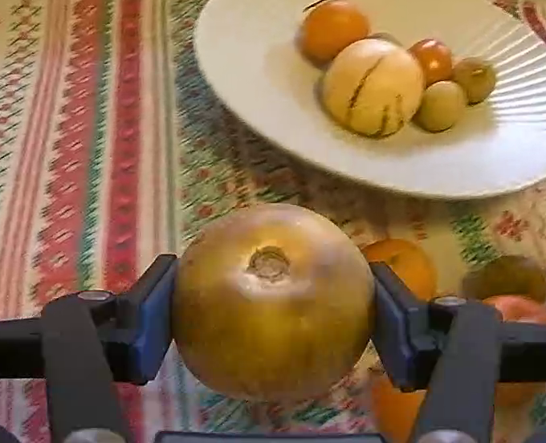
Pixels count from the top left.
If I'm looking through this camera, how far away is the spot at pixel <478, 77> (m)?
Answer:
0.310m.
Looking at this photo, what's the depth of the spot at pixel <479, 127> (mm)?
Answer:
310mm.
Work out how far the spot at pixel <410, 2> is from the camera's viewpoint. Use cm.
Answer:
36.1cm.
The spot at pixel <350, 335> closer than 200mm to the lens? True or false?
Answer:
True.
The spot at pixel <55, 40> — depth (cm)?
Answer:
34.4cm.
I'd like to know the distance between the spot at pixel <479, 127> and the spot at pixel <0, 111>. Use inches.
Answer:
10.3in.
